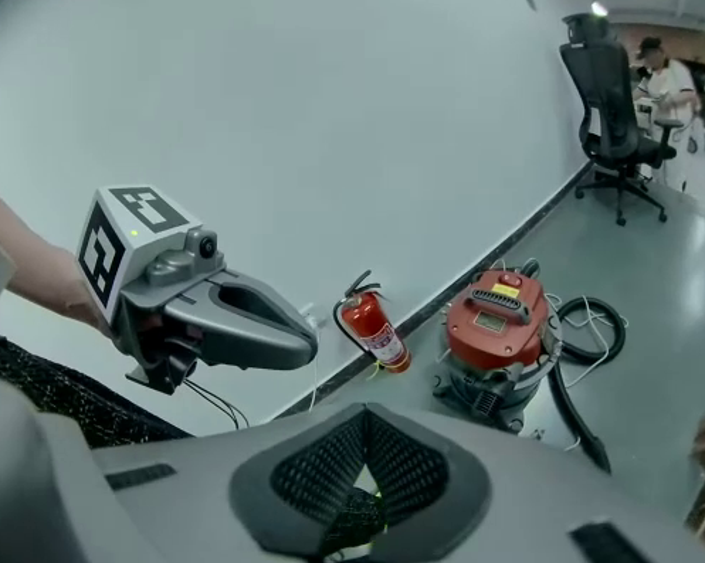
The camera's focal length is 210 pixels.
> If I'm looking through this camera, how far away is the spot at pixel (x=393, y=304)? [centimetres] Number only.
86.1
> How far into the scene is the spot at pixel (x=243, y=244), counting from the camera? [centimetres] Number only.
55.9
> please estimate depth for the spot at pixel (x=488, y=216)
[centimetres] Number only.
86.7
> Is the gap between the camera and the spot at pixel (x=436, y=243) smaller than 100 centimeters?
Yep
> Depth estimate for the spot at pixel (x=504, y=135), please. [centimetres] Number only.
71.3
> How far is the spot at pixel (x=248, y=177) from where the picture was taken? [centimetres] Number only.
49.7
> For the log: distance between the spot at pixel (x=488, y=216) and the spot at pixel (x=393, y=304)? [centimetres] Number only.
60.8
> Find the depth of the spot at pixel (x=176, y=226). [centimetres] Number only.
14.0
